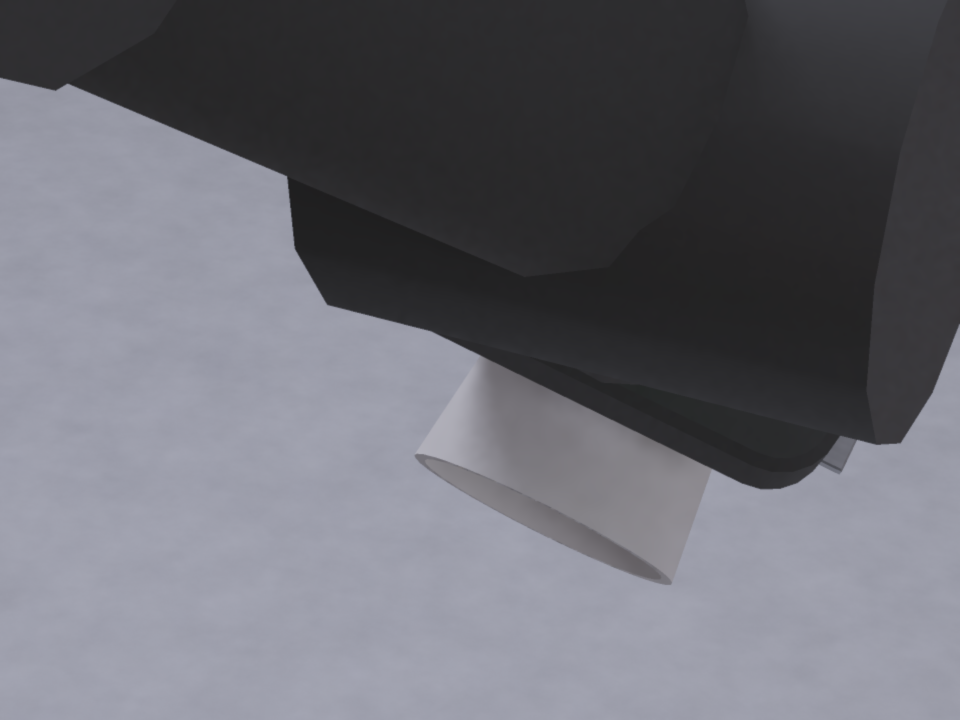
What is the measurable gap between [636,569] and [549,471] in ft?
0.204

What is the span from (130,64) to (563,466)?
312mm

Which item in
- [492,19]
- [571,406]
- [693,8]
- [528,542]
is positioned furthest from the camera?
[528,542]

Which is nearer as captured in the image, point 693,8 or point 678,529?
point 693,8

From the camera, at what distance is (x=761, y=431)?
21.73 inches

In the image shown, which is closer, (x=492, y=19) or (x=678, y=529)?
(x=492, y=19)

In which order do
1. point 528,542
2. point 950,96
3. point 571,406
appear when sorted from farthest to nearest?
point 528,542, point 571,406, point 950,96

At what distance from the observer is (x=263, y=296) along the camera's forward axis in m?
2.442

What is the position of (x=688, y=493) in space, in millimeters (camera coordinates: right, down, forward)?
(51, 33, 627)

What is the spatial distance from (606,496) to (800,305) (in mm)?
237

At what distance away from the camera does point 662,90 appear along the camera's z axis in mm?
362

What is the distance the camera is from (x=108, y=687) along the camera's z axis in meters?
1.851

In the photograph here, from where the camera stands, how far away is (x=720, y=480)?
2175 millimetres

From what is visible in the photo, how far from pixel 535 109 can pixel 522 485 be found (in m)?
0.269

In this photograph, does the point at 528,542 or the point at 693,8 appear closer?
the point at 693,8

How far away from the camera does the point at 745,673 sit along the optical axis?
1.916 m

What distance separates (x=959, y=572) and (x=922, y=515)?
90 millimetres

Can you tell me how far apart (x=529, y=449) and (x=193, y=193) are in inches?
81.50

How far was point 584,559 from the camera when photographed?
80.62 inches

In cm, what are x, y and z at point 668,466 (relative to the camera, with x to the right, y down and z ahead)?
(4.6, 2.6, 61.9)

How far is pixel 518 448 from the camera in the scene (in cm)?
61.2

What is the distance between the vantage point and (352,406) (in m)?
2.255

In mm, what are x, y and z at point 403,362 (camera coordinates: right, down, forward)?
(-70, 2, 2336)
